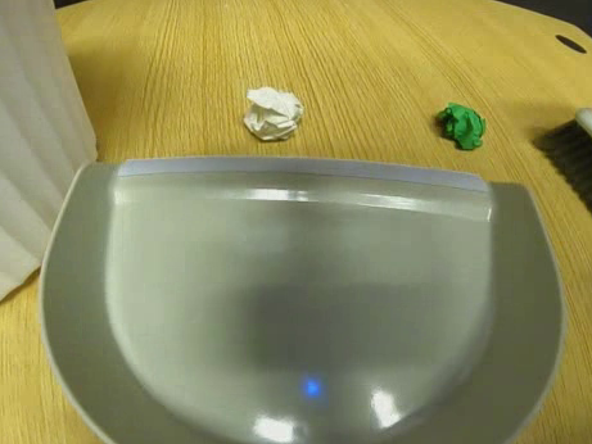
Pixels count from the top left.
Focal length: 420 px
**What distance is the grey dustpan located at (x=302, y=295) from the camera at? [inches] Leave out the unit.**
5.8

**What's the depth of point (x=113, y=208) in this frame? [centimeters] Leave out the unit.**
16.1

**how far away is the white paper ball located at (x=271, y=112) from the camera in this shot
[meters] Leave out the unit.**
0.203

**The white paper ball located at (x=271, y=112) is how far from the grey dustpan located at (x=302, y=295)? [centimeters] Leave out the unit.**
11.2

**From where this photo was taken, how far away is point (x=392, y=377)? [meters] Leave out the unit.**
0.132

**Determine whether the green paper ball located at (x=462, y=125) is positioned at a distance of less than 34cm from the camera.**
Yes

